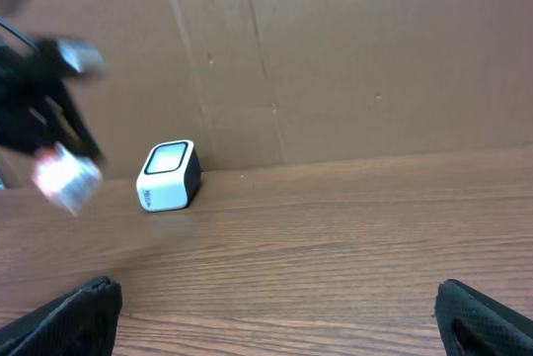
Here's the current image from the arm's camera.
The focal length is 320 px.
Whether the packet at (65,180) is to the gripper's right. Format: JSON Answer: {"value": false}
how far forward along the gripper's pointing direction is the packet at (65,180) relative to the finger tips
Answer in centimeters. Format: JSON Answer: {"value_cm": 19.1}
